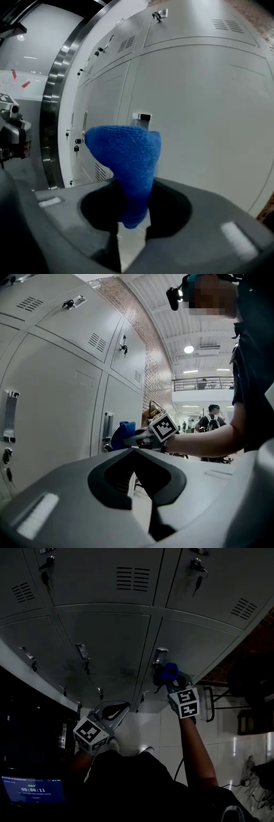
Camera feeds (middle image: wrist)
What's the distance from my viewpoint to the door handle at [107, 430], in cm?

28.1 cm

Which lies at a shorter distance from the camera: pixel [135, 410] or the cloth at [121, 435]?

the cloth at [121, 435]

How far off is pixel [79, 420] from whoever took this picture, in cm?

19.7 cm

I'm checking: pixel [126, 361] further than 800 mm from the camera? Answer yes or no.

no

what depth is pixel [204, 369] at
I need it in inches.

157.4 in

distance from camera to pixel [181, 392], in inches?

170.8 in

